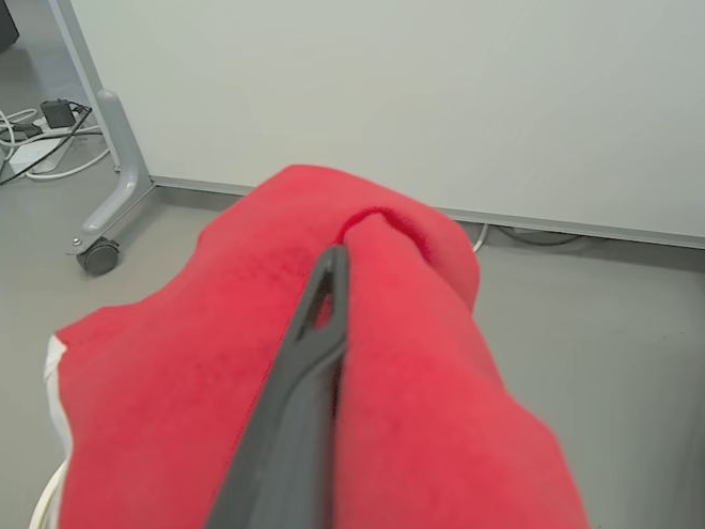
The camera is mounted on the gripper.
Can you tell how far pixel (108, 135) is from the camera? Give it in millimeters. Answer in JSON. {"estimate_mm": 889}
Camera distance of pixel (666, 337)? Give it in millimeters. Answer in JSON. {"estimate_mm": 687}
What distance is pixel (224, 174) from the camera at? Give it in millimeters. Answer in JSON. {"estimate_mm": 893}
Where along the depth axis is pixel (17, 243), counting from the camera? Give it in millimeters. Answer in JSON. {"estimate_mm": 969}
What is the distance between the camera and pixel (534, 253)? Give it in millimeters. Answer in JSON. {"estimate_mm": 824}
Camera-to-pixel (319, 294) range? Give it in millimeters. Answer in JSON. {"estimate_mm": 86}
